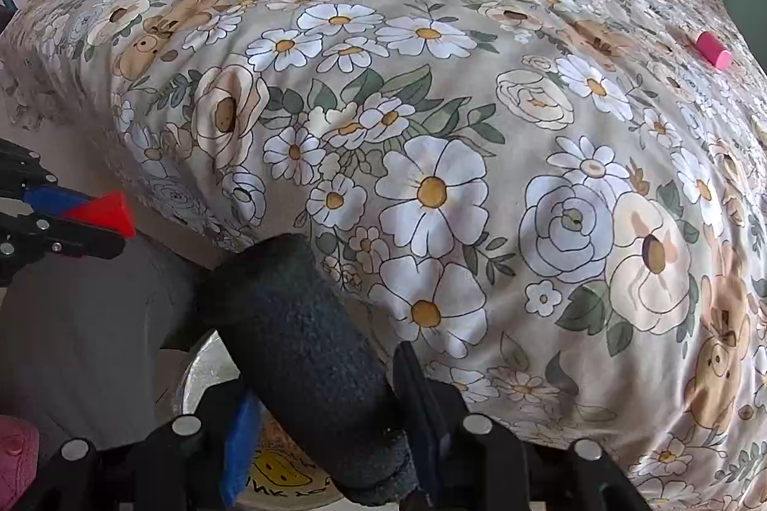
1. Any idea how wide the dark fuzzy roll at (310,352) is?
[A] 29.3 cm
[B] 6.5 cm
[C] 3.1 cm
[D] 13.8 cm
C
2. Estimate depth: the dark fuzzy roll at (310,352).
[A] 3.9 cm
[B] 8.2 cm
B
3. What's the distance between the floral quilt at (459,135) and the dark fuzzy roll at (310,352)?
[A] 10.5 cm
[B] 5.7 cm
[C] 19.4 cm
C
